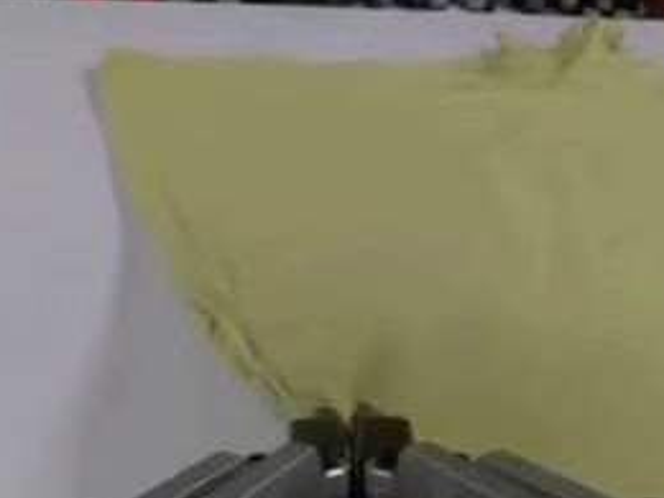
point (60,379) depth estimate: 32.2 centimeters.
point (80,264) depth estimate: 37.7 centimeters.
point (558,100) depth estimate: 59.9 centimeters.
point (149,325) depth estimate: 35.4 centimeters.
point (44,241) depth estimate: 38.6 centimeters.
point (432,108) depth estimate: 55.2 centimeters.
